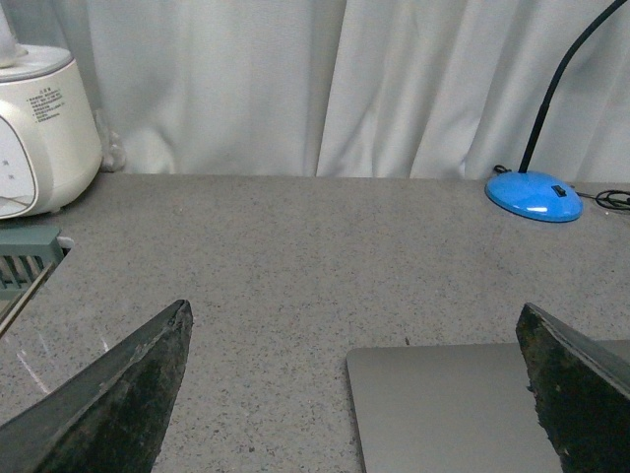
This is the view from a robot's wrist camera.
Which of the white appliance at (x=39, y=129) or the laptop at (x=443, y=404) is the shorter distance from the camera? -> Of the white appliance at (x=39, y=129) and the laptop at (x=443, y=404), the lower depth value goes to the laptop.
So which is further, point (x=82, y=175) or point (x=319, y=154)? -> When point (x=82, y=175) and point (x=319, y=154) are compared by camera distance, the farther is point (x=319, y=154).
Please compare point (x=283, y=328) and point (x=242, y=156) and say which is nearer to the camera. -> Between point (x=283, y=328) and point (x=242, y=156), the one more in the foreground is point (x=283, y=328).
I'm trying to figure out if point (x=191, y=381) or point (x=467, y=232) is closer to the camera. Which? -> Between point (x=191, y=381) and point (x=467, y=232), the one more in the foreground is point (x=191, y=381).
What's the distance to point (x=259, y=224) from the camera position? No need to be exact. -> The depth at point (x=259, y=224) is 52 centimetres.
